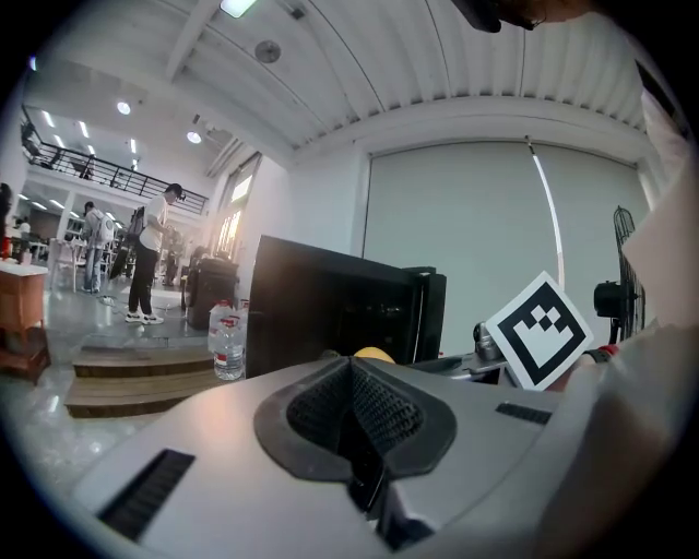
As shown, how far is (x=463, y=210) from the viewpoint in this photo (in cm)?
130.7

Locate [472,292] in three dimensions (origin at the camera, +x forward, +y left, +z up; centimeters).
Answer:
(121.9, -105.4, -12.7)

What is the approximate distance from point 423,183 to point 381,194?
46.7 cm

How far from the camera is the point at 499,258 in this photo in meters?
1.13

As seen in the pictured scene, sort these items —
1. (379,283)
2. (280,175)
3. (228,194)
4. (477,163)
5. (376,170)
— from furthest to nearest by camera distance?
(228,194)
(280,175)
(376,170)
(477,163)
(379,283)

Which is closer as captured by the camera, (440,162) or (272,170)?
(440,162)

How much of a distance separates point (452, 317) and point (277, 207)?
2.67 meters

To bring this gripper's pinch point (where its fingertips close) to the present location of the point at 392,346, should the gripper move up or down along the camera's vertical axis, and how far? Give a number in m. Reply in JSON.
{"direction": "down", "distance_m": 0.139}

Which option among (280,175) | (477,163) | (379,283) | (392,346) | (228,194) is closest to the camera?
(379,283)

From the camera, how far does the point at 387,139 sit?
5.345 ft

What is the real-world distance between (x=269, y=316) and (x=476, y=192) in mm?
1896

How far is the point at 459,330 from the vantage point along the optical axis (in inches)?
48.62

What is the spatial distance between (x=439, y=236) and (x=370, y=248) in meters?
0.70

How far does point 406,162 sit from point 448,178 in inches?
20.93

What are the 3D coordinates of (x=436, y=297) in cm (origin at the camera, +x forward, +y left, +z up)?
(38.8, -22.1, -5.1)

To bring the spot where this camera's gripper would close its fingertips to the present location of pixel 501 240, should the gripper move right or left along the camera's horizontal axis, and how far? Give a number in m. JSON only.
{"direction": "right", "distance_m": 1.326}

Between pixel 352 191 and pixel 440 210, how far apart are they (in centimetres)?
92.2

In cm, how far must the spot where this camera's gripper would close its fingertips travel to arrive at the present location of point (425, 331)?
33.8

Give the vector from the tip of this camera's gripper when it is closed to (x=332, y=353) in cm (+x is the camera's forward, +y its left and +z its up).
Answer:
(48.8, 6.9, -23.8)

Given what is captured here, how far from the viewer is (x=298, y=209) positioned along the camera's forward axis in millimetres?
2067

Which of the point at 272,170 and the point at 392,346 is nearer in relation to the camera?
the point at 392,346

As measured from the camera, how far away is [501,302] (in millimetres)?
1085

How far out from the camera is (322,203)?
1847 mm

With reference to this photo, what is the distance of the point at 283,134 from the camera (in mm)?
1933

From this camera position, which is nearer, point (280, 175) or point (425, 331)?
point (425, 331)

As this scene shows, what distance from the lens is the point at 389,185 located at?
67.33 inches

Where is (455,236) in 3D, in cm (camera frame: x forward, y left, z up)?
(132.9, -97.3, 37.1)
